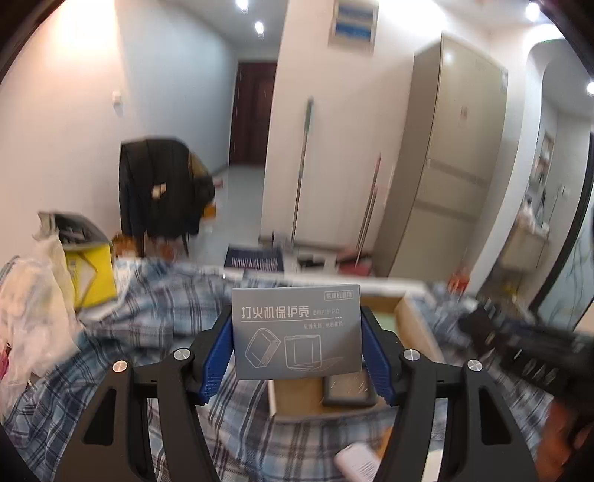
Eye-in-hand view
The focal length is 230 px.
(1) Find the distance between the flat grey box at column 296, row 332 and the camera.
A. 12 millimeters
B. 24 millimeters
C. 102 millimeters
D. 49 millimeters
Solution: C. 102 millimeters
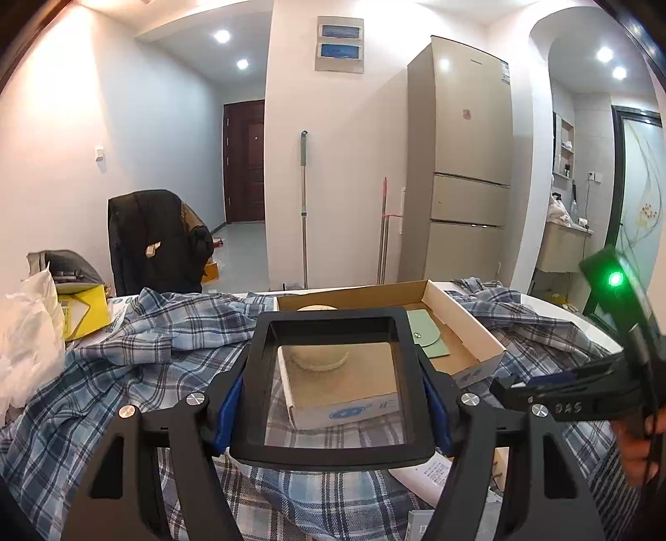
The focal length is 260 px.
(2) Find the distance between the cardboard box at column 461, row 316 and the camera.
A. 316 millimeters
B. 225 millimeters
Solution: A. 316 millimeters
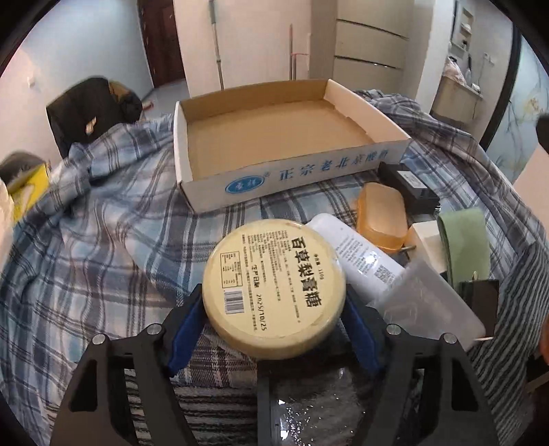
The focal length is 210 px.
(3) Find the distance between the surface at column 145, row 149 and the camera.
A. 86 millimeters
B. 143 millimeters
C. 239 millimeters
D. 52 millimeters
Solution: C. 239 millimeters
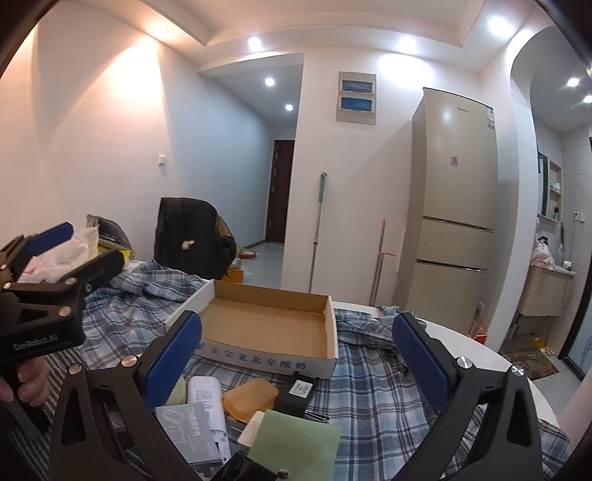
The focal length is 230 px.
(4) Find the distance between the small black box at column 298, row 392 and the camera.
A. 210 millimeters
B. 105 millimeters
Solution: A. 210 millimeters
